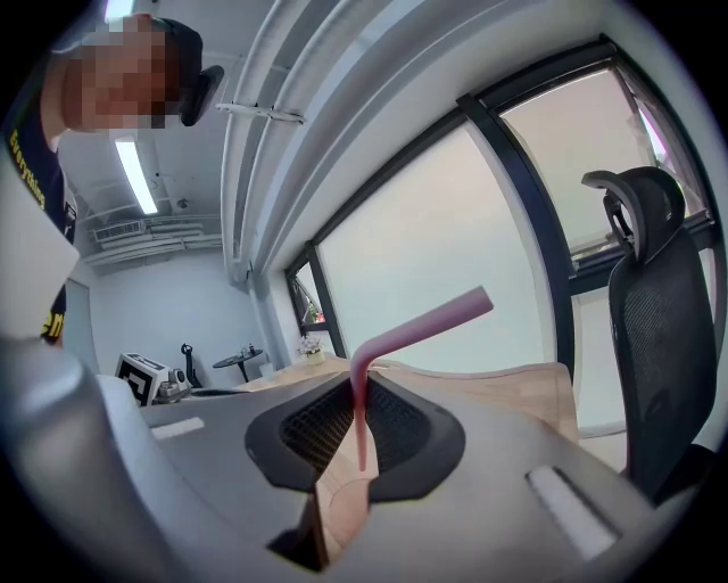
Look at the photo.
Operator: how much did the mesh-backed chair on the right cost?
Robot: i can't tell the chair's price from a photo.
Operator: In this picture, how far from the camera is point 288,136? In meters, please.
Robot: The camera is 0.699 m from point 288,136.
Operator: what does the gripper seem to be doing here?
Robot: holding a bent pink straw
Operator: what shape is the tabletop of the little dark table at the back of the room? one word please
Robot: round
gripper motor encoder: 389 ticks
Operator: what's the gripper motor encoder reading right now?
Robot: it's reading 389 ticks.
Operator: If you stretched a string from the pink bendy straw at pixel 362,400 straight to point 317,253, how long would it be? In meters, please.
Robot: They're about 1.765 m apart.
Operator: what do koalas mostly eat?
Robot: eucalyptus leaves
